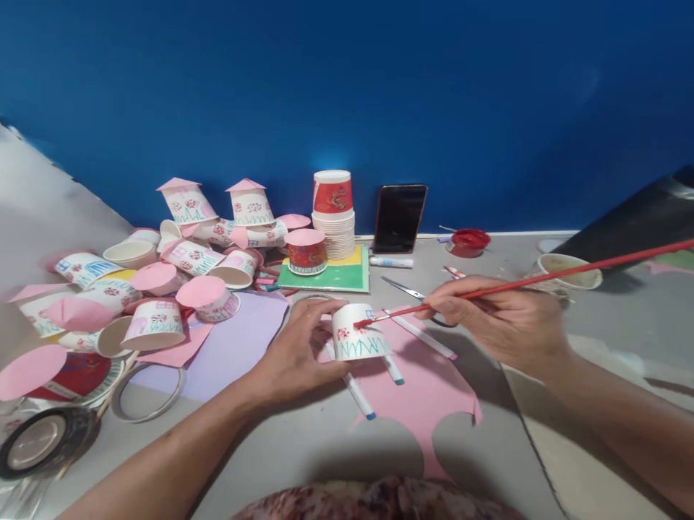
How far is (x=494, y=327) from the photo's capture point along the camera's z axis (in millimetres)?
186

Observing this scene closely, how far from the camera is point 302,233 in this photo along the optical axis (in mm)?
365

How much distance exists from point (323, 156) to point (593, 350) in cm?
53.2

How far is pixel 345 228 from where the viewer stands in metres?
0.395

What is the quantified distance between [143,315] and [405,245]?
47.5 centimetres

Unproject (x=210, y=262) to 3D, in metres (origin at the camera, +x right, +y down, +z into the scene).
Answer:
(-0.212, 0.006, 0.334)

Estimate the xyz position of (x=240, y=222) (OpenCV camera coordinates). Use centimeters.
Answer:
(-16.8, -7.9, 34.7)

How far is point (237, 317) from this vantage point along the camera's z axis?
350 millimetres

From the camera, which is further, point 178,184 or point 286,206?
point 286,206

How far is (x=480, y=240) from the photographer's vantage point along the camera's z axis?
46.2 cm

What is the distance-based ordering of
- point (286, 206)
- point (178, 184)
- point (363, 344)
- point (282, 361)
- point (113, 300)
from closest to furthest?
point (282, 361)
point (363, 344)
point (113, 300)
point (178, 184)
point (286, 206)

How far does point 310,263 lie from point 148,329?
0.246m

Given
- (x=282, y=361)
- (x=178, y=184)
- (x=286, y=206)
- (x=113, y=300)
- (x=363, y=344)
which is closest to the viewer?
(x=282, y=361)

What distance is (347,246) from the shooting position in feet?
1.394

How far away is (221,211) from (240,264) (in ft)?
0.466

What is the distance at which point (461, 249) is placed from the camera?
46.1 cm

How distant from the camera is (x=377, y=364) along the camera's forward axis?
0.304 metres

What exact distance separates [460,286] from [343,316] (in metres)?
0.134

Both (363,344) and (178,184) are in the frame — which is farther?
(178,184)

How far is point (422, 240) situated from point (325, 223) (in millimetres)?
229

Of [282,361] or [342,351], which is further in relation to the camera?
[342,351]

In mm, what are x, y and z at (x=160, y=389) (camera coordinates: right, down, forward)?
(-230, 214, 257)

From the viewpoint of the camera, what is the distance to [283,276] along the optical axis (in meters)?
0.403
